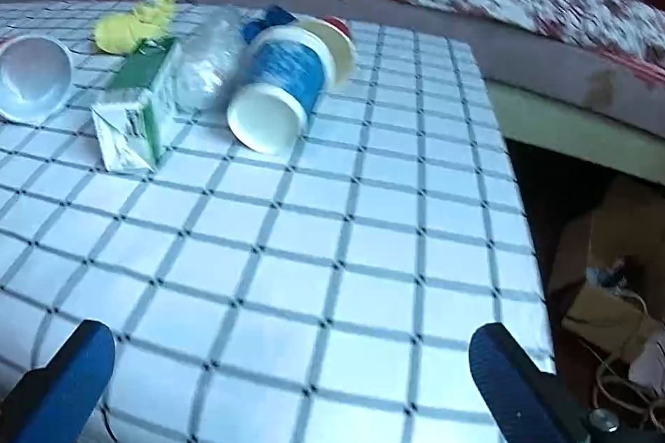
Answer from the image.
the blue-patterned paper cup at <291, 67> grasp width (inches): 2.1
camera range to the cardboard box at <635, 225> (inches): 28.6
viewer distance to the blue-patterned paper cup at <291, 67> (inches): 11.5
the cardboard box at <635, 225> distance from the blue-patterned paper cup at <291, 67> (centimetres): 88.9
